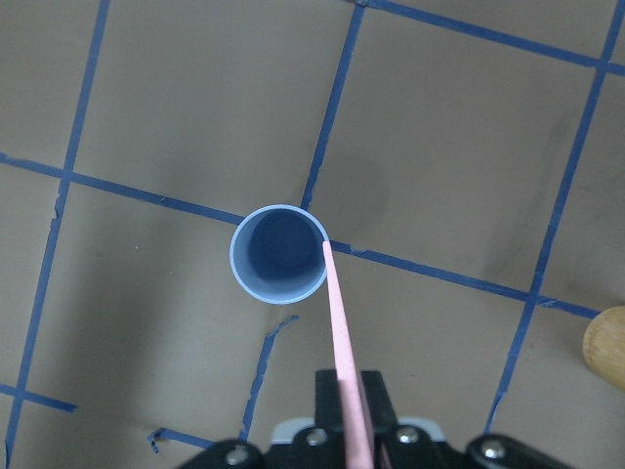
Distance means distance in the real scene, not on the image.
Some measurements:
direct distance the spot at (573,134)–the spot at (387,36) = 20.7 cm.
depth of the spot at (424,436) = 11.3 cm.
straight-line distance the spot at (596,310) to the spot at (528,55) = 26.4 cm.
the spot at (596,310) camera depth = 45.7 cm.
the spot at (263,360) to the spot at (424,436) straight line = 37.4 cm.
